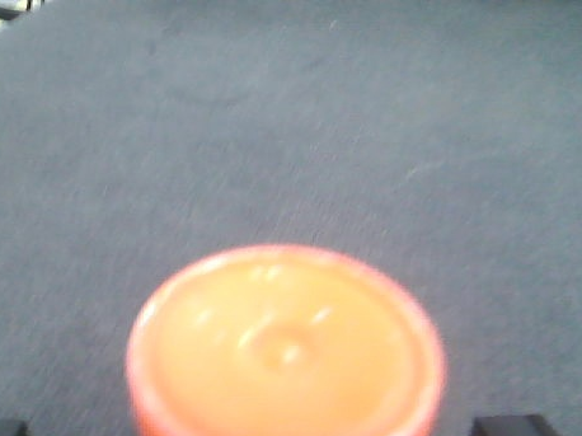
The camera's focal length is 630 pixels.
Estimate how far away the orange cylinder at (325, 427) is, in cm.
8.8
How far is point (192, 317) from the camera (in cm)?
10.1
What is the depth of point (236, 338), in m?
0.097
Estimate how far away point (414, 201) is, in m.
0.242
